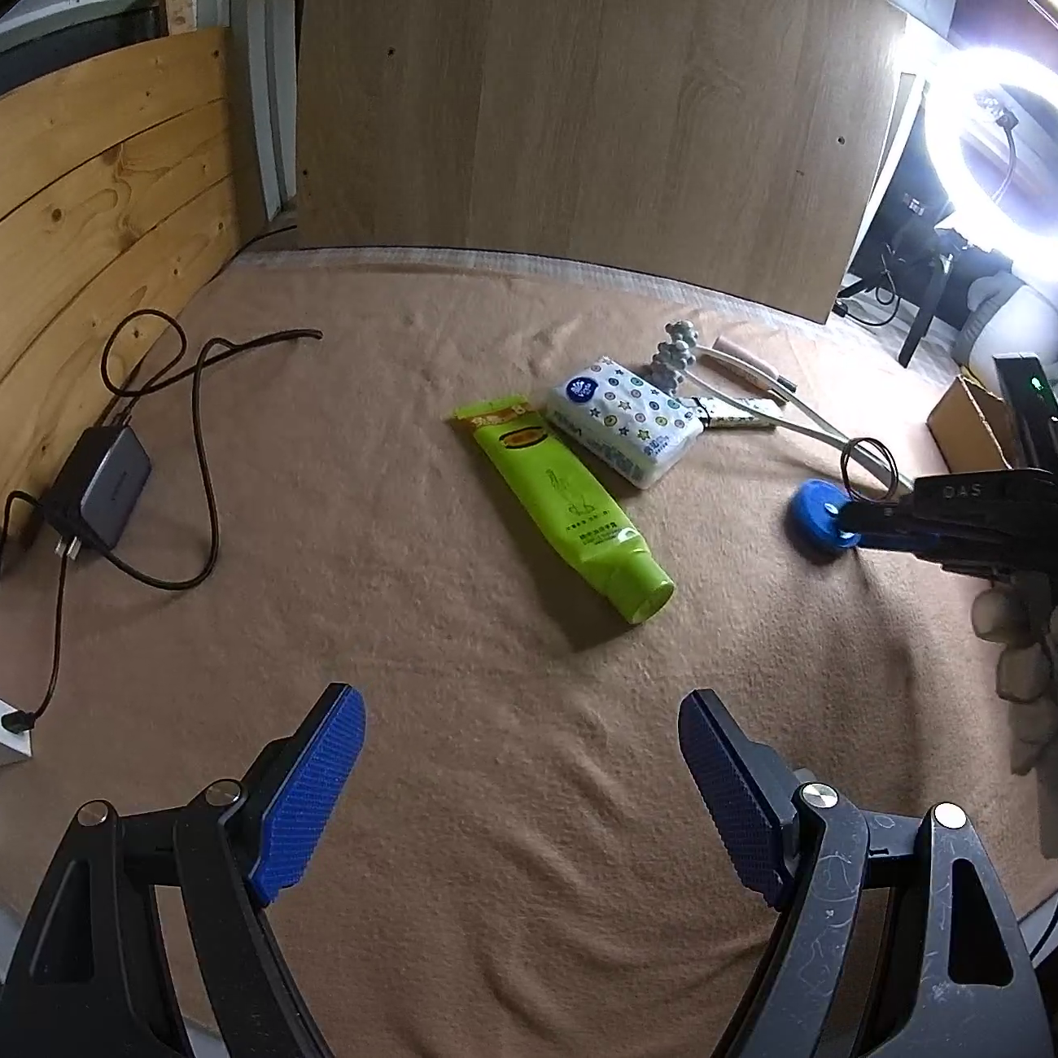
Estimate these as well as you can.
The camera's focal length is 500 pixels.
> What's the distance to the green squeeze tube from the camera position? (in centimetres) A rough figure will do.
Roughly 25cm.
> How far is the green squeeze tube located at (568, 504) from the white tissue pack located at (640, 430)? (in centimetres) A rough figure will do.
Roughly 6cm.
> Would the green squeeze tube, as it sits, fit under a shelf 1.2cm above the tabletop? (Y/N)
N.
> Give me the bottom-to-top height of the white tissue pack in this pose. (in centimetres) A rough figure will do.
Roughly 3cm.
